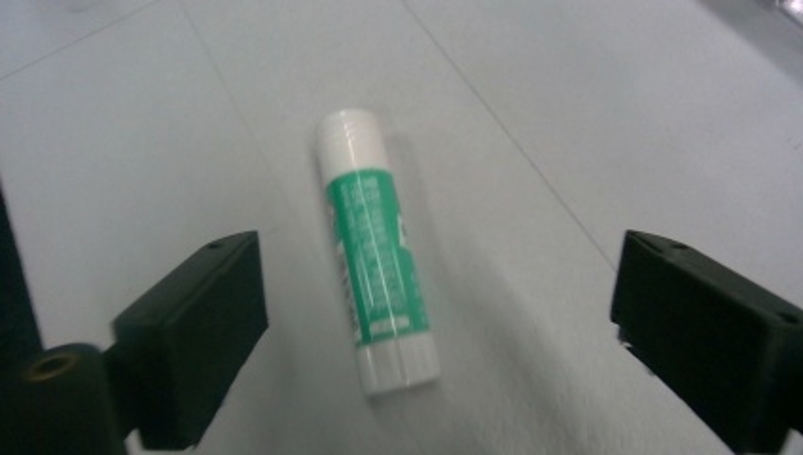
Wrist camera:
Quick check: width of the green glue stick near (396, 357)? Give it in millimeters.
The breadth of the green glue stick near (396, 357) is about 24 millimeters.
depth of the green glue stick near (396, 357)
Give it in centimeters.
The green glue stick near (396, 357) has a depth from the camera of 14.2 centimeters.
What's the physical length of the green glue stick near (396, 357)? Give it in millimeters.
The actual length of the green glue stick near (396, 357) is close to 107 millimeters.
